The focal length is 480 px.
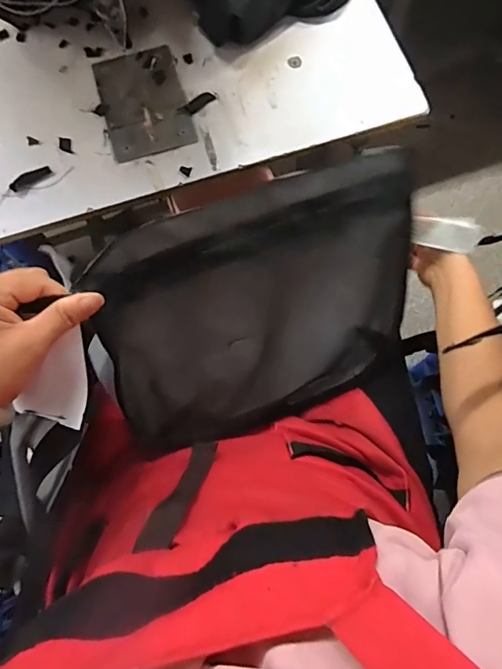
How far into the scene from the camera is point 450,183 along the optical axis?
1272 mm

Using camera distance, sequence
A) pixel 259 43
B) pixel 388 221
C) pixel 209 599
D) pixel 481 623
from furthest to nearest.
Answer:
pixel 259 43 → pixel 388 221 → pixel 209 599 → pixel 481 623

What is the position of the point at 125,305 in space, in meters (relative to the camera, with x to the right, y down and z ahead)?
(-0.114, -0.027, 0.436)

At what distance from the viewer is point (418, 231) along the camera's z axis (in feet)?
1.784

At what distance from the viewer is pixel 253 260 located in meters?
0.488

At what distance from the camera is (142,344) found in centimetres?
45.9

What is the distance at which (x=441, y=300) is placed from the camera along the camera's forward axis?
546 millimetres

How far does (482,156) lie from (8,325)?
4.486 ft

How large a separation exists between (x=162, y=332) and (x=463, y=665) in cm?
35.2

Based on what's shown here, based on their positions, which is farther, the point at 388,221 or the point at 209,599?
the point at 388,221

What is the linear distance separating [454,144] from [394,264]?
1.015m

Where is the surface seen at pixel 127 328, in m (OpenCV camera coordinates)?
(-0.115, -0.006, 0.444)

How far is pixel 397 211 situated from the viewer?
1.679ft

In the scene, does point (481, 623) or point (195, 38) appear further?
point (195, 38)

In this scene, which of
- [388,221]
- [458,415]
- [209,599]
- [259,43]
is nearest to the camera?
[209,599]

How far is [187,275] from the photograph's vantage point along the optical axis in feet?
1.519

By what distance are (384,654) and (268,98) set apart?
529mm

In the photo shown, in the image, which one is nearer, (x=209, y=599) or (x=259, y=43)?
(x=209, y=599)

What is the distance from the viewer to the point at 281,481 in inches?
16.98

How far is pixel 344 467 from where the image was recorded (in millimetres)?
463

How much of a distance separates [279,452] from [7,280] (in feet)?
0.935

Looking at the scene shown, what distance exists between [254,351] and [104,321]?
0.163m

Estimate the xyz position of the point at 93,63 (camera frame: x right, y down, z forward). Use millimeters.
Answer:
(-186, -319, 562)
